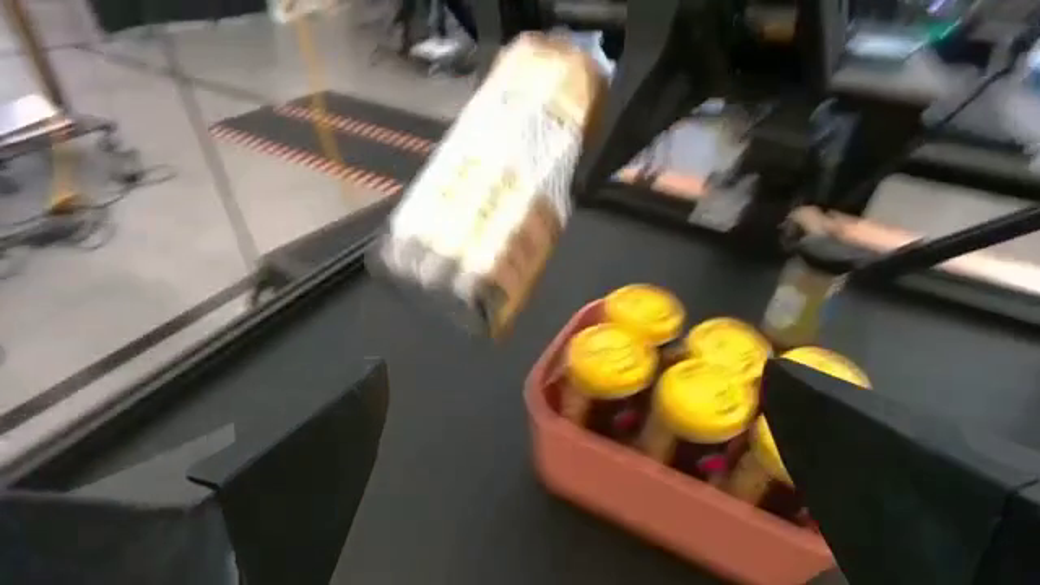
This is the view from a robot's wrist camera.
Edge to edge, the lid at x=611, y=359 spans 52 mm.
